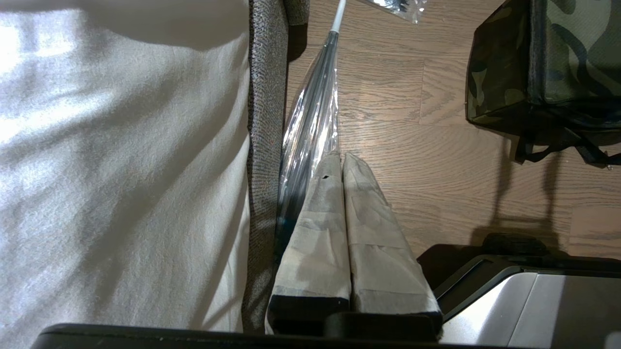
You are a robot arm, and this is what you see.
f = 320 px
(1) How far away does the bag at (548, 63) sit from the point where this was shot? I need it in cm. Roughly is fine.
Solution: 43
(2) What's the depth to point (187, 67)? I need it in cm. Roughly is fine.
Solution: 16
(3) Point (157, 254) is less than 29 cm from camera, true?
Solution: Yep.
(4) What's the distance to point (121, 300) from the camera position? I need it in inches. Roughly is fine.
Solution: 5
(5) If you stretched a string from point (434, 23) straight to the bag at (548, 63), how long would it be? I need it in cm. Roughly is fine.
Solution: 25
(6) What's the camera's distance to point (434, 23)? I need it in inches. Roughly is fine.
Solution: 24
